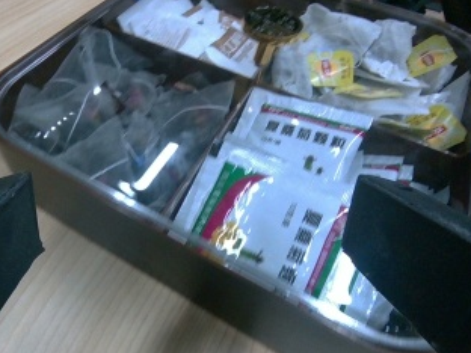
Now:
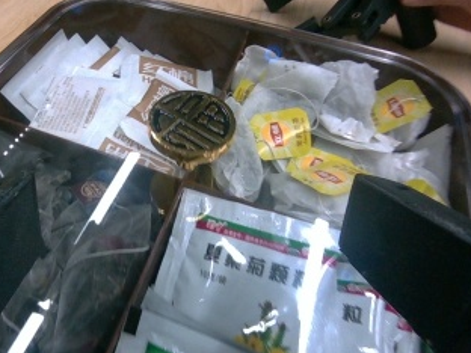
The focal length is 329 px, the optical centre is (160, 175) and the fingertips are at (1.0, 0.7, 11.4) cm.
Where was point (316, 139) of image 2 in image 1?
[357, 78]
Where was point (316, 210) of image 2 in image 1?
[353, 107]
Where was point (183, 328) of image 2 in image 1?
[252, 152]
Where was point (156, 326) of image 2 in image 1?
[232, 151]
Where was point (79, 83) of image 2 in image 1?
[171, 24]
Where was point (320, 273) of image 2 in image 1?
[352, 139]
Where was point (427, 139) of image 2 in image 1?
[451, 85]
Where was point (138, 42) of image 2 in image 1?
[217, 4]
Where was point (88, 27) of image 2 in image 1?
out of view
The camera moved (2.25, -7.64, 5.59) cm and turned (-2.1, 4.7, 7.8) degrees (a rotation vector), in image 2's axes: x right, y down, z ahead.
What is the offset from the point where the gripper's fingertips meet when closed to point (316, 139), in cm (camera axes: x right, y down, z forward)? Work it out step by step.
In image 1: (357, 78)
Lens distortion: small
With the camera's turn undone = (357, 78) rotated by (2.1, -4.7, -7.8) degrees = (309, 46)
Parallax in y = 46 − 139 = -93 px
Pixels from centre = 46 − 175 = -129 px
Depth = (focal length × move down − pixels from centre × move ahead) / parallax = (329 × (-7.64) − (-129) × 5.59) / (-93) = (-2513.56 − (-721.11)) / (-93) = -1792.45 / (-93) = 19.3 cm
Right of the camera = (x − centre x) × depth / focal length = (316 − 160) × 19.3 / 329 = 9.2 cm
Down from the camera = (y − centre y) × depth / focal length = (139 − 175) × 19.3 / 329 = -2.1 cm
Offset = (right, down, depth) − fingertips = (9.2, -2.1, 19.3) − (1.0, 0.7, 11.4) = (8.2, -2.8, 7.9) cm
Between the fingers? no
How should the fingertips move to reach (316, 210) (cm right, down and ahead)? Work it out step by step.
In image 1: (353, 107)
Lens distortion: small
With the camera's turn undone = (353, 107) rotated by (2.1, -4.7, -7.8) degrees = (309, 74)
Parallax in y = 74 − 210 = -136 px
Pixels from centre = 74 − 175 = -101 px
Depth = (focal length × move down − pixels from centre × move ahead) / parallax = (329 × (-7.64) − (-101) × 5.59) / (-136) = (-2513.56 − (-564.59)) / (-136) = -1948.97 / (-136) = 14.3 cm
Right of the camera = (x − centre x) × depth / focal length = (316 − 160) × 14.3 / 329 = 6.8 cm
Down from the camera = (y − centre y) × depth / focal length = (210 − 175) × 14.3 / 329 = 1.5 cm
Offset = (right, down, depth) − fingertips = (6.8, 1.5, 14.3) − (1.0, 0.7, 11.4) = (5.8, 0.8, 2.9) cm
Between the fingers? no
